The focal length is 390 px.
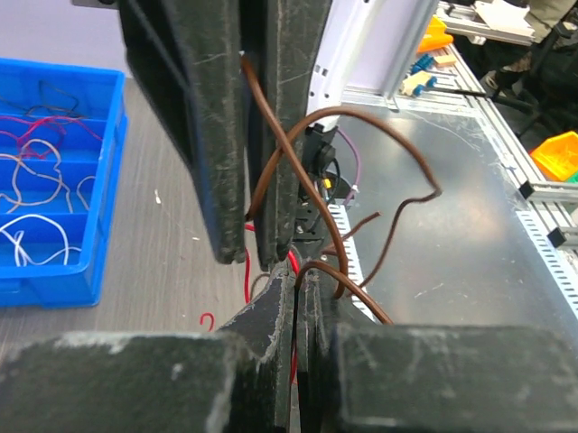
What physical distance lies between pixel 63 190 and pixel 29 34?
357 mm

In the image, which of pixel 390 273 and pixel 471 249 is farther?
pixel 471 249

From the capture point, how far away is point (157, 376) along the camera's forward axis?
0.103 ft

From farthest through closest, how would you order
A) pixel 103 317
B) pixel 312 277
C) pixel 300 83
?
pixel 103 317 > pixel 312 277 > pixel 300 83

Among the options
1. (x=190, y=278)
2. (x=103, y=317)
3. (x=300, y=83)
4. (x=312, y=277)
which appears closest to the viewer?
(x=300, y=83)

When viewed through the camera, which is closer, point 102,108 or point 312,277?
point 312,277

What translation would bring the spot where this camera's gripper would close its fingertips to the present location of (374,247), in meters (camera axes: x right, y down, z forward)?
(0.124, 0.028, 0.434)

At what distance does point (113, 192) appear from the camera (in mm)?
545

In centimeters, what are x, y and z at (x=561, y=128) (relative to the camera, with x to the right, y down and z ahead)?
(175.9, -56.9, 240.9)

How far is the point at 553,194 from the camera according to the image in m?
0.725

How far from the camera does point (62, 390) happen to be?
0.031m

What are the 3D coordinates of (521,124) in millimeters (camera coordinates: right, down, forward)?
(1489, -593, 2406)

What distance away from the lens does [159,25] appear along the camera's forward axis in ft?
0.329

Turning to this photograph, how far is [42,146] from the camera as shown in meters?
0.572

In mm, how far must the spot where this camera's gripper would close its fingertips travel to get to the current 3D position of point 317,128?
362

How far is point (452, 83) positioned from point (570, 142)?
0.495 m

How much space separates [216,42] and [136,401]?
70 millimetres

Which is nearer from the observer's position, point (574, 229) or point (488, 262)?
point (488, 262)

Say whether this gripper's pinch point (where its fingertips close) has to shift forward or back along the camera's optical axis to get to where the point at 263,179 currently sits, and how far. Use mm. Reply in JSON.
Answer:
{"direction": "back", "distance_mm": 50}

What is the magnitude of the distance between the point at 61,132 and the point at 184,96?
1.803ft

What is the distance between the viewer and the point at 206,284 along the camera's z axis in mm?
497

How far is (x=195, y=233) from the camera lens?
1.775ft

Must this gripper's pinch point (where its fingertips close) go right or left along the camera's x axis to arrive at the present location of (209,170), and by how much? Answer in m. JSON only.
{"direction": "left", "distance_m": 0.023}

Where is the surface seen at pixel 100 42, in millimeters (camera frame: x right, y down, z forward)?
(-336, -312, 713)

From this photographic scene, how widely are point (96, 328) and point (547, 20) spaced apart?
166.8 cm

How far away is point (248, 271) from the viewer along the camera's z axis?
0.508 m
